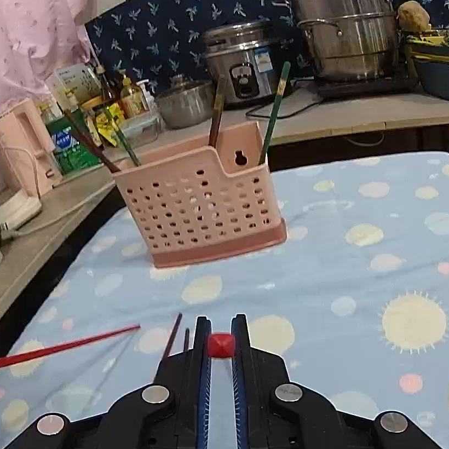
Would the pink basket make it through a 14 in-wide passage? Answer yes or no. yes
